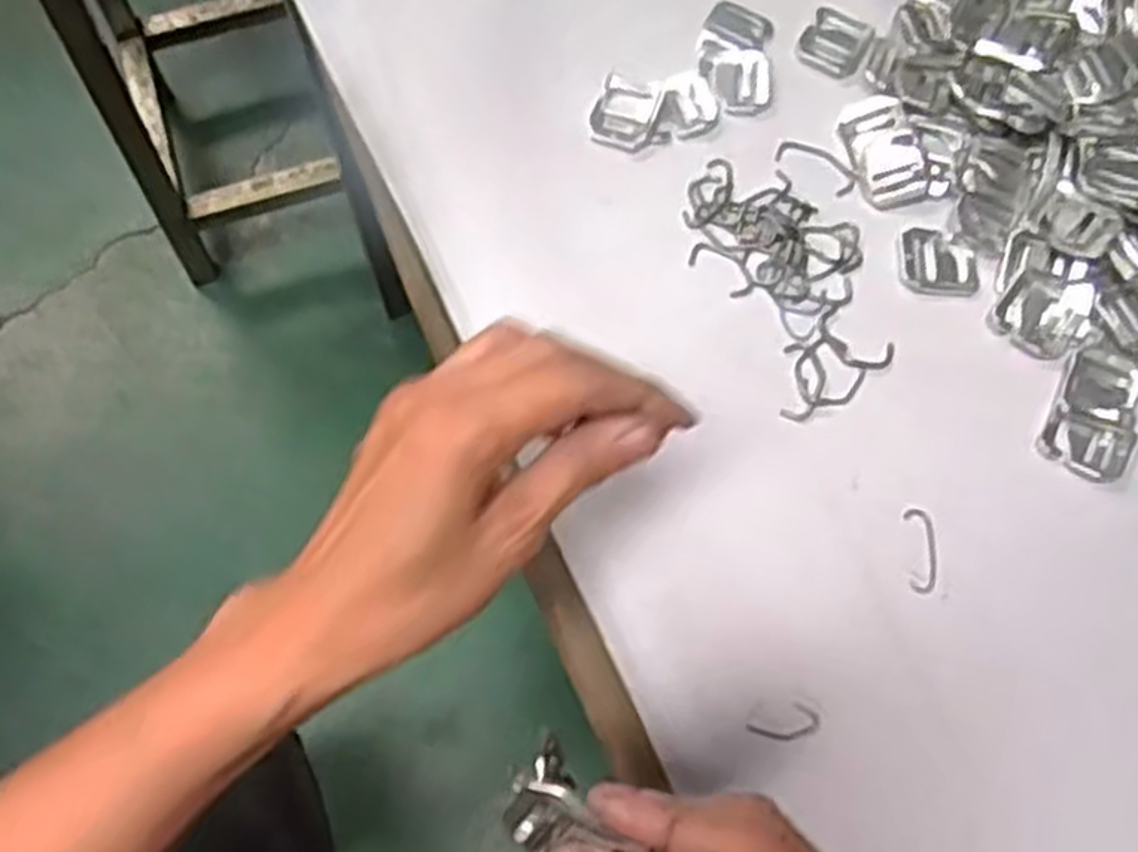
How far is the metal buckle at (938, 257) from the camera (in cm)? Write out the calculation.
Edges: (899, 261), (976, 261)
Physical size ≈ 3.4 cm
Size in the image = 976 - 899 = 77 px
Focal length ≈ 1070 px
Depth = focal length * physical size / size in the image = 1070 * 3.4 / 77 = 47.2 cm
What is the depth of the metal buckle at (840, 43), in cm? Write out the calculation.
Edges: (804, 29), (864, 59)
Physical size ≈ 3.2 cm
Size in the image = sqrt((864 - 804)^2 + (59 - 29)^2) = 67 px
Depth = focal length * physical size / size in the image = 1070 * 3.2 / 67 = 51.1 cm
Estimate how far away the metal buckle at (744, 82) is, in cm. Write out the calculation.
Edges: (740, 50), (740, 115)
Physical size ≈ 3.1 cm
Size in the image = 115 - 50 = 65 px
Depth = focal length * physical size / size in the image = 1070 * 3.1 / 65 = 51.0 cm
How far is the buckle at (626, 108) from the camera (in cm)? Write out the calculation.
Edges: (653, 82), (633, 153)
Physical size ≈ 3.4 cm
Size in the image = sqrt((653 - 633)^2 + (153 - 82)^2) = 74 px
Depth = focal length * physical size / size in the image = 1070 * 3.4 / 74 = 49.2 cm
